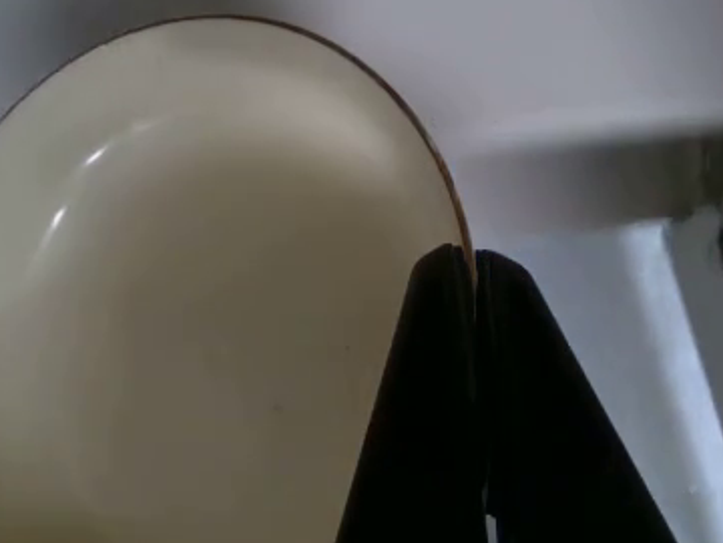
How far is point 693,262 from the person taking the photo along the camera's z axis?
475mm

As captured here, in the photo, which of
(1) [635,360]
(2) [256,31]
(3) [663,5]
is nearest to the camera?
(2) [256,31]

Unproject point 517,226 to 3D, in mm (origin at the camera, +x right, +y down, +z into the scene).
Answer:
(129, -37, 532)

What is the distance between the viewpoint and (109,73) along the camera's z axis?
0.179m

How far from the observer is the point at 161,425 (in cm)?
18.3

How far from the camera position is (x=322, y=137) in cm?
17.1

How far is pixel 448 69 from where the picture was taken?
252mm

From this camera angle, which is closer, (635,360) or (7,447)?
(7,447)

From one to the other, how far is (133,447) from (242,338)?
0.042 metres

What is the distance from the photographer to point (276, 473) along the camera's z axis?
0.173 m

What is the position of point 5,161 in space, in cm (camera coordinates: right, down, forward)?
(-9.5, -2.9, 18.4)

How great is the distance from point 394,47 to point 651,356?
0.483 metres

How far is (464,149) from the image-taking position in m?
0.251

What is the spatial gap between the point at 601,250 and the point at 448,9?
443 millimetres

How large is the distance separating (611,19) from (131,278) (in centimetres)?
19.5

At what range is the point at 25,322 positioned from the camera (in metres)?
0.187

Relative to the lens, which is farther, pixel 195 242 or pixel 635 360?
pixel 635 360
